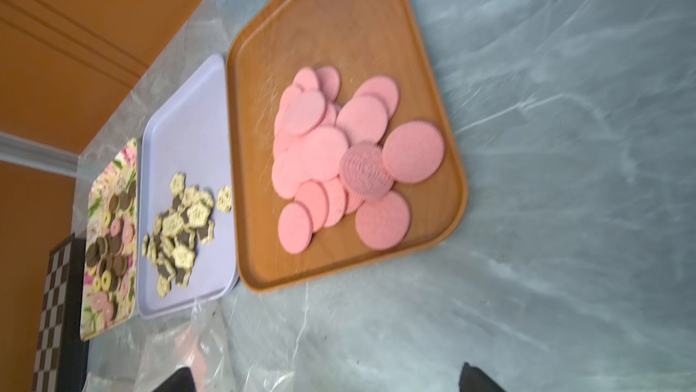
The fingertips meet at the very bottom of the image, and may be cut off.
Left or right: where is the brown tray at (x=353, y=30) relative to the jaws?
right

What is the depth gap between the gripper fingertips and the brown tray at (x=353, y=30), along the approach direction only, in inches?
9.6 inches

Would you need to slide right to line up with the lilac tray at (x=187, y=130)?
no

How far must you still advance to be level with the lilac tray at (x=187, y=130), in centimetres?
35.8 centimetres

